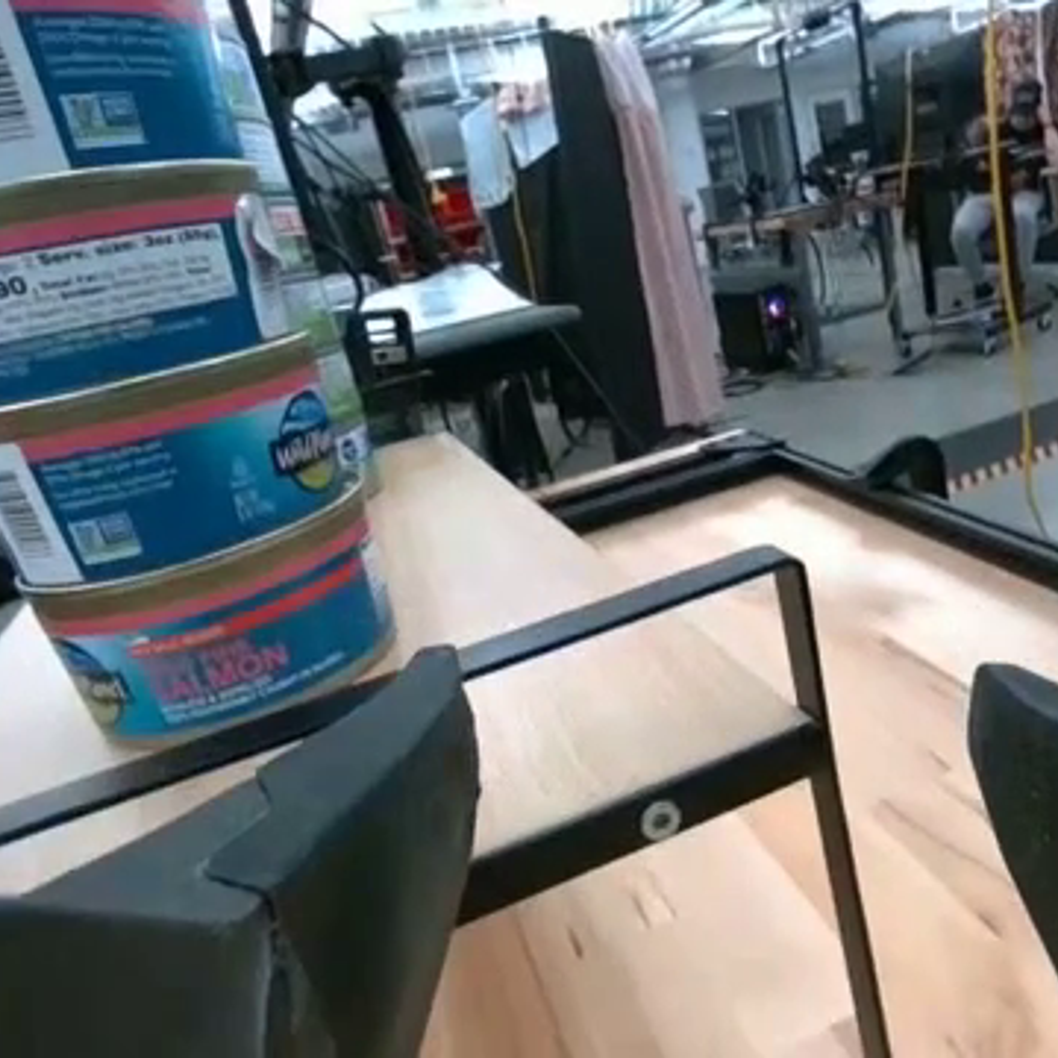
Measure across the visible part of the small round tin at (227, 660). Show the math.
Physical span ~ 3.8 cm
Edges: (198, 562), (243, 714)
Span in the image = sqrt((243 - 198)**2 + (714 - 562)**2) = 159 px
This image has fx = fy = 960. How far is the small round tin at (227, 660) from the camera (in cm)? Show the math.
Depth = focal length * physical span / span in the image = 960 * 3.8 / 159 = 22.9 cm
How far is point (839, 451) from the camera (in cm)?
385.8
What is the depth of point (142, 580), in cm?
20.9
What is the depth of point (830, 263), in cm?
586.0
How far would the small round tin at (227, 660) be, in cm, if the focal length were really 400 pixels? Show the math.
Depth = focal length * physical span / span in the image = 400 * 3.8 / 159 = 9.6 cm
